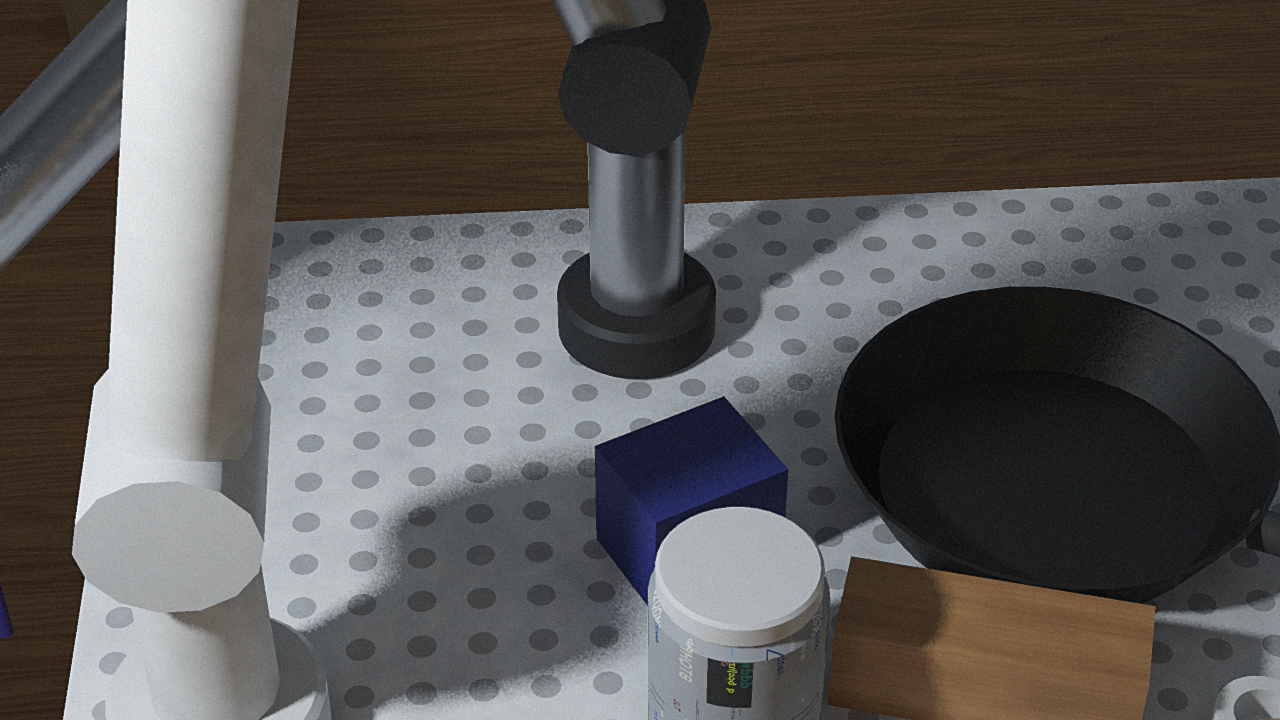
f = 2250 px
Let me know the depth of the jar at (737, 620). Use centimetres.
102.4 centimeters

Could you estimate how far the pan at (1059, 442) is from the camera, in centimetres?
127.0 centimeters

How far is the surface at (885, 475) from me, looking through this camera, in centimetres?
125.0 centimeters

the camera and the block at (985, 648) more than 300 centimeters apart? Yes or no?
no

Ranking the surface at (236, 178) and the surface at (649, 600) by distance from the camera, which comes out farther?
the surface at (649, 600)

What's the depth to the surface at (625, 569), in centimetres?
119.4 centimeters

